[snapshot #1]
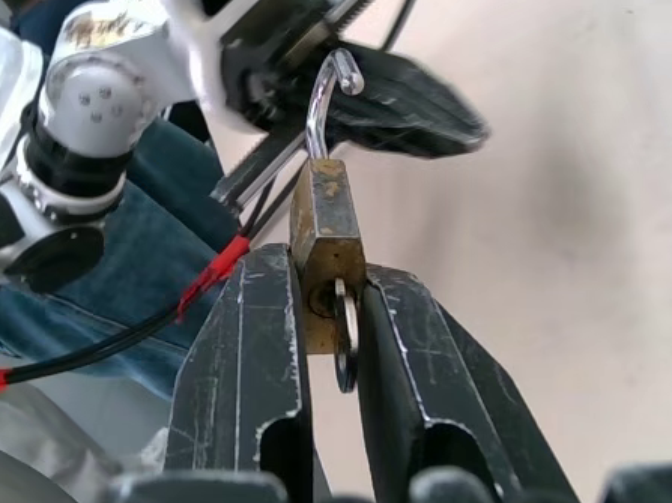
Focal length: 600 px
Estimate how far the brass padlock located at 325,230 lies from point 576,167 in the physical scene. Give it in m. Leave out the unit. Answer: 0.195
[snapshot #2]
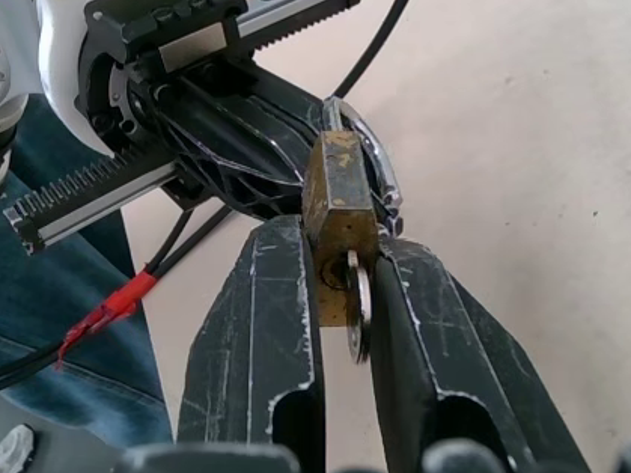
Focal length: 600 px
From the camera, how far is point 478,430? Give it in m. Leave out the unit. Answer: 0.063
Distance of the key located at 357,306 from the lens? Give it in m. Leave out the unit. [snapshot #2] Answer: 0.084
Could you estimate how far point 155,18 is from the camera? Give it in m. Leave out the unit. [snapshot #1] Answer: 0.256
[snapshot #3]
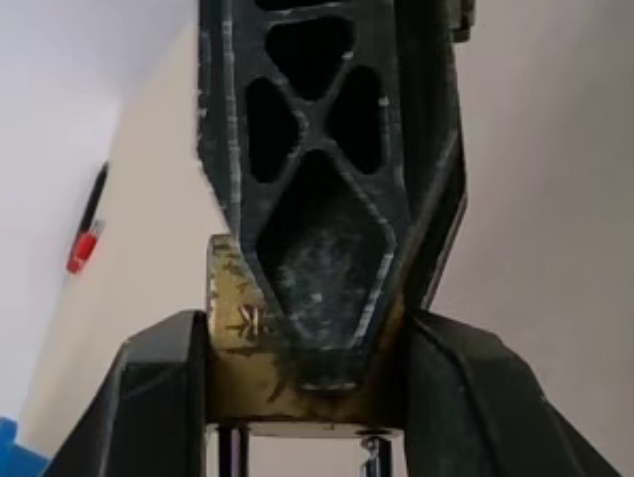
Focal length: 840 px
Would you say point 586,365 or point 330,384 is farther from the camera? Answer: point 586,365
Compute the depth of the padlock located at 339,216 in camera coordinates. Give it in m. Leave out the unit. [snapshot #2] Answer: 0.083
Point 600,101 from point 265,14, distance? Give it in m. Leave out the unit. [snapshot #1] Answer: 0.148
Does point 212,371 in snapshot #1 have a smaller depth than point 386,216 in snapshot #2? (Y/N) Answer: Y.
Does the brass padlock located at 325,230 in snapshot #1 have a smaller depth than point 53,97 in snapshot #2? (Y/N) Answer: Y.
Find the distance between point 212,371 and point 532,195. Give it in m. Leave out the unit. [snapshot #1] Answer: 0.220
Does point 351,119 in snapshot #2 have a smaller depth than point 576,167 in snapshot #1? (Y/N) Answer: Y.
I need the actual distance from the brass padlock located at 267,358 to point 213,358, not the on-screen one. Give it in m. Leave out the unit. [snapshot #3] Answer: 0.006
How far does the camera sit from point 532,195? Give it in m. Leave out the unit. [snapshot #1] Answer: 0.259
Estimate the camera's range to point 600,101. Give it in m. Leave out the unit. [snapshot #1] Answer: 0.260
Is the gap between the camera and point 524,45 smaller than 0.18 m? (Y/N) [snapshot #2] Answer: N.
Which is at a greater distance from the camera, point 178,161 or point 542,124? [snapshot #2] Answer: point 542,124
